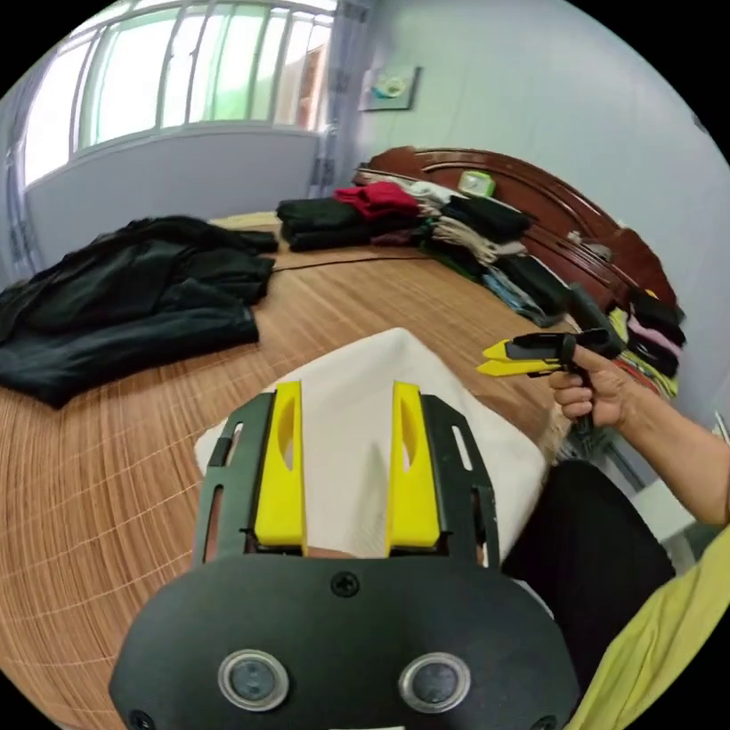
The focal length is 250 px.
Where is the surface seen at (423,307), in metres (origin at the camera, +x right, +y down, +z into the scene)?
(0.162, -0.160, 0.683)

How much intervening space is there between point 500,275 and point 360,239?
1.921ft

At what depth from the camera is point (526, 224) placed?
95.7 centimetres

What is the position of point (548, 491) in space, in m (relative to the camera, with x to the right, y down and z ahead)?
(0.344, 0.220, 0.352)

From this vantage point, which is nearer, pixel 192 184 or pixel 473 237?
pixel 473 237

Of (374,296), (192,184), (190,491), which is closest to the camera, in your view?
(190,491)

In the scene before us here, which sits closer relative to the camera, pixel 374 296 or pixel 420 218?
pixel 374 296

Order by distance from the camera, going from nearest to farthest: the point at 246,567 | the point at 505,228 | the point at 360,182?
the point at 246,567, the point at 505,228, the point at 360,182

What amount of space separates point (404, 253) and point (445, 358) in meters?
0.733

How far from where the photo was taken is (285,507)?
0.205 feet

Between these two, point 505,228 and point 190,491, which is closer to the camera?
point 190,491

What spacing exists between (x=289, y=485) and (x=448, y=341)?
0.558m

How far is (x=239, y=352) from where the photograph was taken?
0.414m

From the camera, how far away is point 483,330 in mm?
664

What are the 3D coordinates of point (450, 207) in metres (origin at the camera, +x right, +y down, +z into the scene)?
(0.393, -0.709, 0.987)

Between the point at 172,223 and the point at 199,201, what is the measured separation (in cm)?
155.9

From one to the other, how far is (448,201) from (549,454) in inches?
44.18

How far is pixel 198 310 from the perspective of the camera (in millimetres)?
415

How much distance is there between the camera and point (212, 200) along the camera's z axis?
5.103ft

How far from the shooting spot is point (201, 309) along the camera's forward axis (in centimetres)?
42.1

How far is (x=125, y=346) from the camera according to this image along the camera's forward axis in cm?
30.4

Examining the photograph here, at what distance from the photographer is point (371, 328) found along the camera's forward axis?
1.794 feet

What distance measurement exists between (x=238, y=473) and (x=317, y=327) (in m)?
0.464
